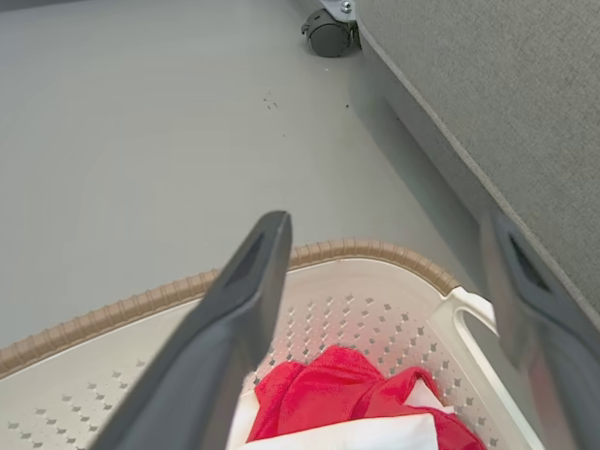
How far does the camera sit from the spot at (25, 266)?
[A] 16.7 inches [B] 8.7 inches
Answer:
A
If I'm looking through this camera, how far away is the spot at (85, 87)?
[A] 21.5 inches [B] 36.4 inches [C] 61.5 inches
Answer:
A
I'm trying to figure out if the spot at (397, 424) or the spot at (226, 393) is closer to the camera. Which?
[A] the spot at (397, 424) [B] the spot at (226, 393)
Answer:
B
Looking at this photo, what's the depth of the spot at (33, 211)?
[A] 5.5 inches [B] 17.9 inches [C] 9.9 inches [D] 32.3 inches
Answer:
B
